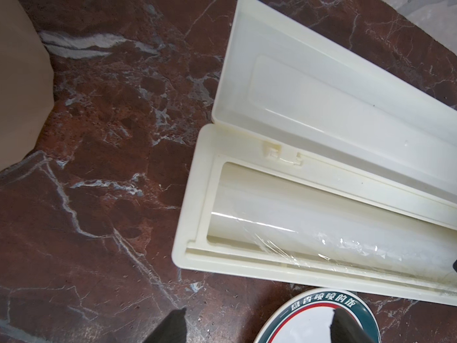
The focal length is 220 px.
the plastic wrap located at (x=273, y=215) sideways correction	right: 1.1 cm
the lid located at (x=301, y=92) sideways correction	right: 3.2 cm
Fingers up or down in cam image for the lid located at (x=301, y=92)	up
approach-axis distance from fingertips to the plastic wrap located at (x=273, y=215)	7.4 cm
